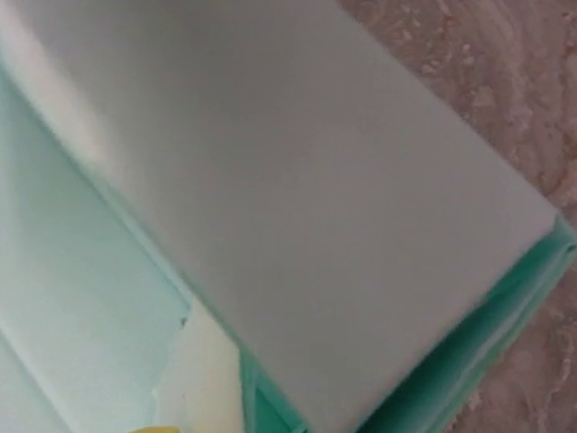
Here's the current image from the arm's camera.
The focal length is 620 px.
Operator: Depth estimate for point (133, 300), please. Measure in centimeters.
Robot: 15.8
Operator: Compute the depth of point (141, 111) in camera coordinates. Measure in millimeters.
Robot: 64
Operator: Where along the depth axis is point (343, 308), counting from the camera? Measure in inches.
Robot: 2.3
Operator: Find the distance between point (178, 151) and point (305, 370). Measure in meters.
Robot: 0.025
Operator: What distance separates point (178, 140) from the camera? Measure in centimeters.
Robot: 6.3
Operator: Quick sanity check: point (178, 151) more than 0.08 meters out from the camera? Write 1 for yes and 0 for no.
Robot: 0
